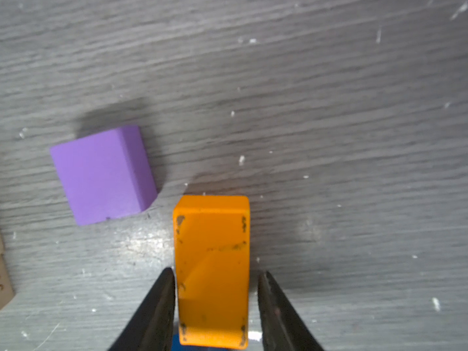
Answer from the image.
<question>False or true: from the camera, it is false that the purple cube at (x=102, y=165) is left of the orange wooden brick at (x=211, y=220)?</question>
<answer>false</answer>
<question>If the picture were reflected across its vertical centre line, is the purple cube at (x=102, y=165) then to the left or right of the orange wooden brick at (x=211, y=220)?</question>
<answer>right</answer>
